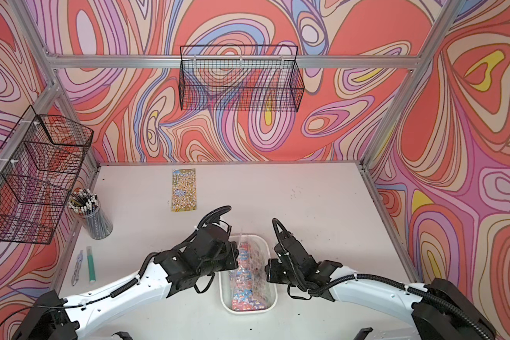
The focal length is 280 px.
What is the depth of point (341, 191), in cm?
113.3
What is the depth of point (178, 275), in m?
0.551
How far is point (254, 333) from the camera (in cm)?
80.6
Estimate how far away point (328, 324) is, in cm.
83.1
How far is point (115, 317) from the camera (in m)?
0.480
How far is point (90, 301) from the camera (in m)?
0.452
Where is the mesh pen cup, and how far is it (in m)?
(99, 229), 0.960 m
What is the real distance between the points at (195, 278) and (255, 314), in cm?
32.8
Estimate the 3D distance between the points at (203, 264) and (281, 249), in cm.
19.9
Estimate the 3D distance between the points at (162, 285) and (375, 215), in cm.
88.6
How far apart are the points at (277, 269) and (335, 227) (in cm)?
36.4
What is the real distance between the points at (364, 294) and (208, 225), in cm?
33.3
